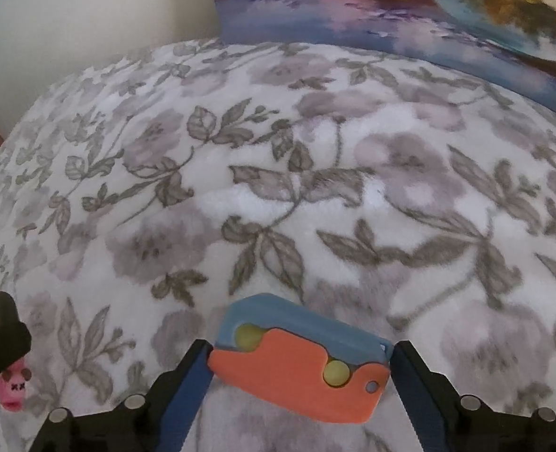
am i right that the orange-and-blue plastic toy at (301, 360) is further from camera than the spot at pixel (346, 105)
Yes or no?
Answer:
No
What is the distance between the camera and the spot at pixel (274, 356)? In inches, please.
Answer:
Its depth is about 3.9 in.
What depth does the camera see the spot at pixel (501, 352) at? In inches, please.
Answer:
Approximately 4.2 in.
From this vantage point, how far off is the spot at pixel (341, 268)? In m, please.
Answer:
Close to 0.146 m.
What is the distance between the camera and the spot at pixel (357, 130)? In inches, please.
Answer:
Around 7.5 in.
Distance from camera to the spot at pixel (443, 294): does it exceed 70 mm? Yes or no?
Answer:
Yes
